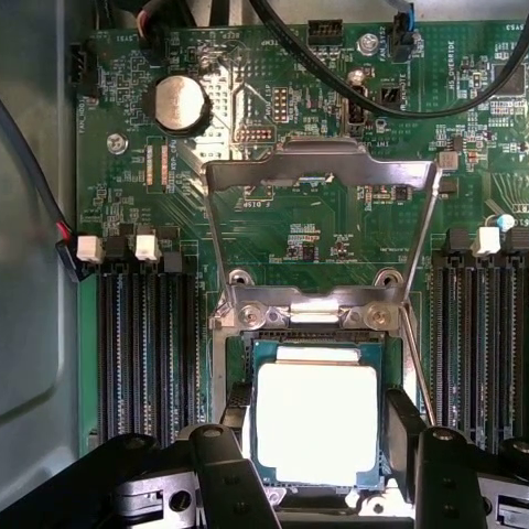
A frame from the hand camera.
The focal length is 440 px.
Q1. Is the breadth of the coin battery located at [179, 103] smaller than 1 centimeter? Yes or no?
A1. No

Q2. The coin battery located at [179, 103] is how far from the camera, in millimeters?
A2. 158

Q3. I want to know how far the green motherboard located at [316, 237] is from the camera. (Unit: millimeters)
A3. 162

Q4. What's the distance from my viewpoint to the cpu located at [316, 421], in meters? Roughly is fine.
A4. 0.15

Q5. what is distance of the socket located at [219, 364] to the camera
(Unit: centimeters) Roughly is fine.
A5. 16

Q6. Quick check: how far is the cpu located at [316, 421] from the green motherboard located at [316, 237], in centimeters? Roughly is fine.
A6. 7

